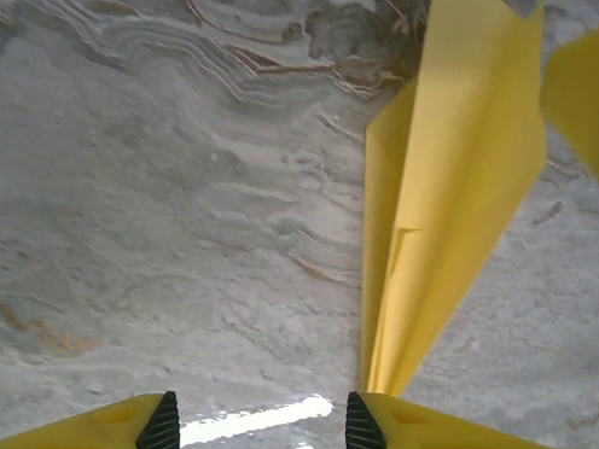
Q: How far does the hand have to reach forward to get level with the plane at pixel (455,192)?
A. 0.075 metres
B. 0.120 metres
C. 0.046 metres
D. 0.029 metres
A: B. 0.120 metres
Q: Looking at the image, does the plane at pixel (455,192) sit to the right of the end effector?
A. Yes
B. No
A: A. Yes
